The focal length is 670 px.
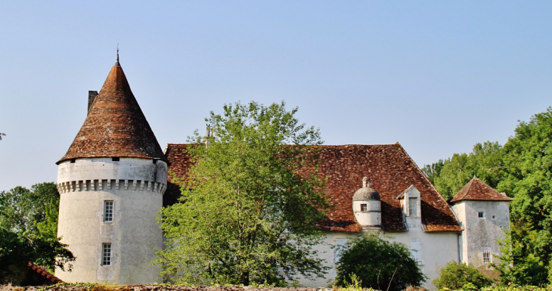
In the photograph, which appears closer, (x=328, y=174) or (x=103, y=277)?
(x=103, y=277)

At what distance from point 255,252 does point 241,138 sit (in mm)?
4820

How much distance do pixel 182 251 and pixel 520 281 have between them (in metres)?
15.5

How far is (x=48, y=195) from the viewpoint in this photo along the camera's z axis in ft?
193

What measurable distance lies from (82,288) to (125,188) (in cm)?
1284

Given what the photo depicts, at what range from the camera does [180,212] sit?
2736 centimetres

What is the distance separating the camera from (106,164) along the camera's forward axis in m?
29.7

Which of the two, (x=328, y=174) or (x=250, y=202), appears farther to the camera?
(x=328, y=174)

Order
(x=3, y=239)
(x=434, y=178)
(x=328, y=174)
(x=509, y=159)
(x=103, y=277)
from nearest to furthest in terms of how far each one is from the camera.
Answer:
(x=3, y=239), (x=103, y=277), (x=328, y=174), (x=509, y=159), (x=434, y=178)

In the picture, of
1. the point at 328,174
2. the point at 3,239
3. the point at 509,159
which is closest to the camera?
the point at 3,239

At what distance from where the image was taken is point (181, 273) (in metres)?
29.4

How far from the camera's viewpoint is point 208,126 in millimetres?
35938

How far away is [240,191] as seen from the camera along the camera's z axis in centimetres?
2664

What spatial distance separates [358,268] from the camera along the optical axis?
90.0ft

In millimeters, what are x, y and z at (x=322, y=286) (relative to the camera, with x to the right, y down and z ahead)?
(2167, 6553, 31297)

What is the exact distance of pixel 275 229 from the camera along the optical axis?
26.4 m

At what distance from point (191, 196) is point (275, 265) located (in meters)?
4.29

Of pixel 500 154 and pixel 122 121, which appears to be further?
pixel 500 154

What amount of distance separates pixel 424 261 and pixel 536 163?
1370 cm

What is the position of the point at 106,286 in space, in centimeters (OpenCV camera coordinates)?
(-448, 371, 1772)

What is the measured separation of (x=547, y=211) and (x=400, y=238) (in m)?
13.5

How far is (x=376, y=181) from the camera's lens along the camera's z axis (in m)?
34.4

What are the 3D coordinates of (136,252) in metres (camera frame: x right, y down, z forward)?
(-6.15, 4.73, 29.59)
